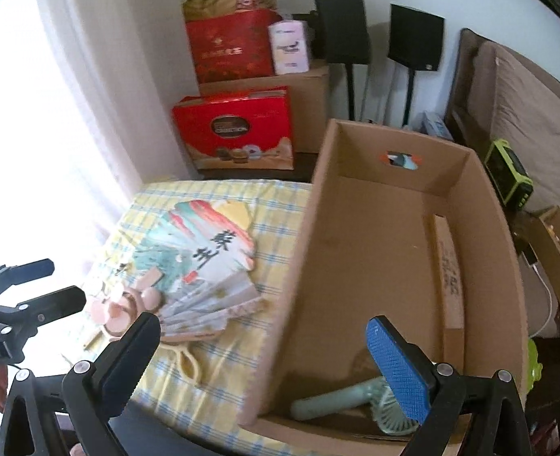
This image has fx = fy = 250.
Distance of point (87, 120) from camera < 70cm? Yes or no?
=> yes
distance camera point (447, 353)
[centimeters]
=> around 22.7cm
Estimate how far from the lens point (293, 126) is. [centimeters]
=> around 71.3cm
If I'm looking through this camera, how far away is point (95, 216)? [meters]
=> around 0.506m
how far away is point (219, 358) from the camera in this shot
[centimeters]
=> around 25.6cm
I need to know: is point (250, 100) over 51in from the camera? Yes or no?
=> no
